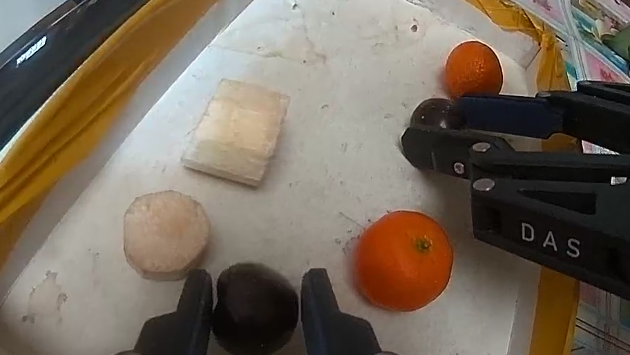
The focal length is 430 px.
Seen from the camera, does reaching the orange near (403, 260) from its right put the hand between the flat pale block near (239, 132) and the orange near (403, 260)? No.
Is the round pale block near (166, 232) farther from the left or right edge of the photo? Right.
Copying the photo's arrangement of the dark round fruit near (256, 310) and the orange near (403, 260) onto a shelf, which side would the dark round fruit near (256, 310) occupy, left or right? Left.
To centre the round pale block near (166, 232), which direction would be counterproductive to pan, left or right? Right.
